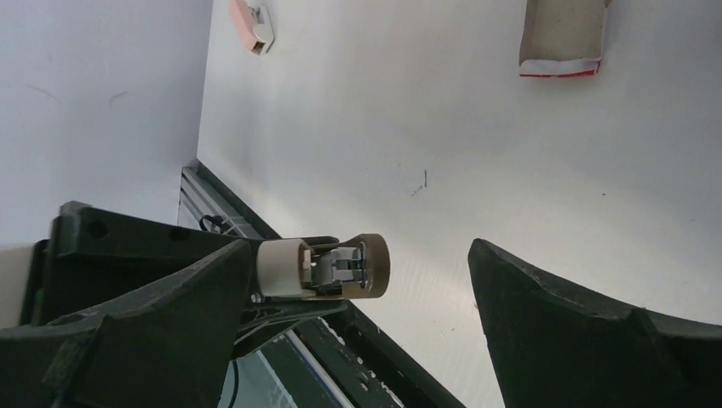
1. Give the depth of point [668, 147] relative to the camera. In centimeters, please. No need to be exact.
Roughly 16 cm.
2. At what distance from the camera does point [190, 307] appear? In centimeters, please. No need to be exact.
It's roughly 9 cm from the lens.
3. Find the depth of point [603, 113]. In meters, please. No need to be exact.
About 0.18 m from the camera.
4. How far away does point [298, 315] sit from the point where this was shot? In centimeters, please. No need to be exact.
Close to 18 cm.
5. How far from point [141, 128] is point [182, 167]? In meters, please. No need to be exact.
It comes to 0.10 m.
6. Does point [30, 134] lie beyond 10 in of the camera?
Yes
